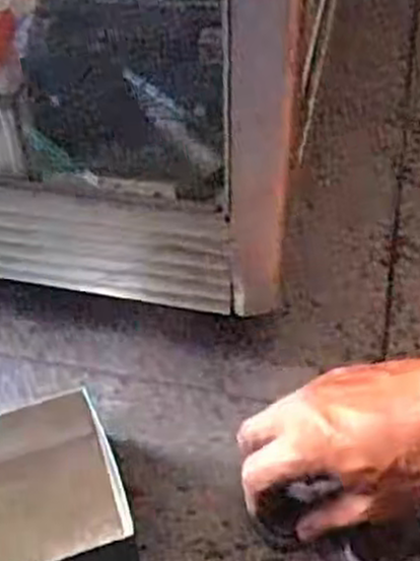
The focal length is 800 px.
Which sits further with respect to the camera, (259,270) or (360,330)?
(360,330)

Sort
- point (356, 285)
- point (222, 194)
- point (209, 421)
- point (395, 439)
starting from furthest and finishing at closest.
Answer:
point (356, 285), point (209, 421), point (222, 194), point (395, 439)

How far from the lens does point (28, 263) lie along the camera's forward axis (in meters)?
0.502

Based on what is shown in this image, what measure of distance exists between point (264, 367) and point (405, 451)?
0.161 m

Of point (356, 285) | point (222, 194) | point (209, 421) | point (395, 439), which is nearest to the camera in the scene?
point (395, 439)

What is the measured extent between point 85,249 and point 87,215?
0.093ft

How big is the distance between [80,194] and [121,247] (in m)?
0.042

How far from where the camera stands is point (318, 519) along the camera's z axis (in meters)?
0.440

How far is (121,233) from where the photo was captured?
18.26 inches

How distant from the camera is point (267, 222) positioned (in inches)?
16.89

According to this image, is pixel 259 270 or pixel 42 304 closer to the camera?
pixel 259 270

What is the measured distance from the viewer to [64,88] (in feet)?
1.363

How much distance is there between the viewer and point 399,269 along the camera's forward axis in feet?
1.965

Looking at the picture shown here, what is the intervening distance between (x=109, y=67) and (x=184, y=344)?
21.1 cm

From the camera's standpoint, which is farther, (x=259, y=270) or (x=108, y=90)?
(x=259, y=270)

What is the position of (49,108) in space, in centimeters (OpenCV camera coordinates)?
(-8.4, -9.0, 42.1)

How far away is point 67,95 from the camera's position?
1.370ft

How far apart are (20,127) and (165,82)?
0.082 metres

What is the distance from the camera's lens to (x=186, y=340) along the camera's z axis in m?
0.554

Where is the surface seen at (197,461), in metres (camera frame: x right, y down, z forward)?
(-0.008, 0.115, 0.504)

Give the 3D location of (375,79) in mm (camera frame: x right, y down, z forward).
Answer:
(146, -177, 738)

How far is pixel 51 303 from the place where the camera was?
0.570 m

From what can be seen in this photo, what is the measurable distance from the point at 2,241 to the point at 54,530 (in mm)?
181
